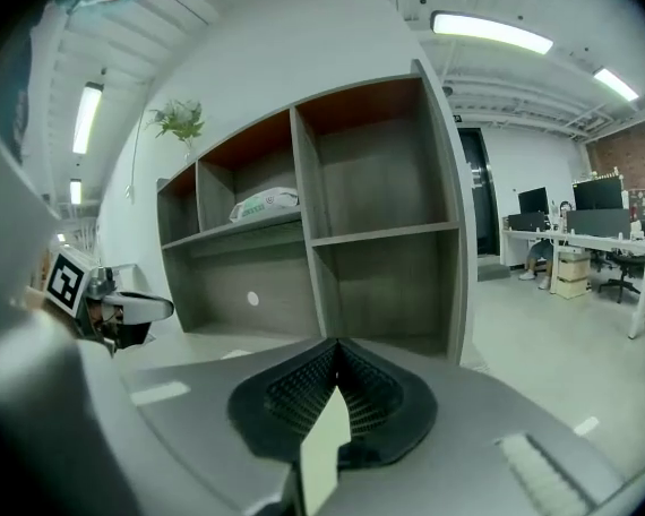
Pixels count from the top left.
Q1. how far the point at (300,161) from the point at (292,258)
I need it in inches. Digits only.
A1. 10.4

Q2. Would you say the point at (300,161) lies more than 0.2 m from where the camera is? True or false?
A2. True

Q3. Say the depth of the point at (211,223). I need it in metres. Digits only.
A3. 0.430

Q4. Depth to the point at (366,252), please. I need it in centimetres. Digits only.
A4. 40.2

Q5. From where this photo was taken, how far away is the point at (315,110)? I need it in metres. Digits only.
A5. 0.288

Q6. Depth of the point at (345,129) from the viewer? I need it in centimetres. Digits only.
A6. 36.4

